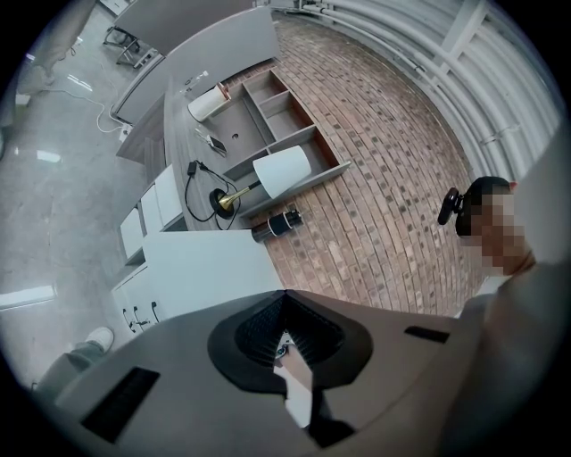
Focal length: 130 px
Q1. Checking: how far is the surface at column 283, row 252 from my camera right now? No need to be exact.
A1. About 0.72 m

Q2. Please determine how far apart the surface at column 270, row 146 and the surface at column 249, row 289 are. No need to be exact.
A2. About 0.63 m

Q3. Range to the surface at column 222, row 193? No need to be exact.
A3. About 0.50 m

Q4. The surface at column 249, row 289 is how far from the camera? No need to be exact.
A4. About 0.42 m

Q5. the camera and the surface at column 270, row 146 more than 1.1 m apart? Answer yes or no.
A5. No

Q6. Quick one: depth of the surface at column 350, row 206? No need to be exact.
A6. About 0.66 m

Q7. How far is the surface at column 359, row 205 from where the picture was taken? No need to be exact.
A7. About 0.65 m

